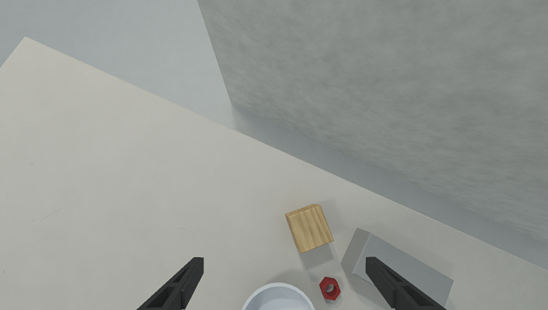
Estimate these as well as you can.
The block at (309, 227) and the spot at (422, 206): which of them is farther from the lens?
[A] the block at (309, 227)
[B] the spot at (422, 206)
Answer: [B]
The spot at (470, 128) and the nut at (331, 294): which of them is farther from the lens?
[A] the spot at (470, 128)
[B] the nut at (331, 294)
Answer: [A]
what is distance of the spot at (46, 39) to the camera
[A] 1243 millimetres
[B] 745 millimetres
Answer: [A]
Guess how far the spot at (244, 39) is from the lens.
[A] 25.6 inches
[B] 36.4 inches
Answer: [A]
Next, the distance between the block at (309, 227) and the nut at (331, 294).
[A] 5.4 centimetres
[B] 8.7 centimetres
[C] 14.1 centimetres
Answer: [B]
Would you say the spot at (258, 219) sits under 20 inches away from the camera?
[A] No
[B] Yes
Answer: [B]
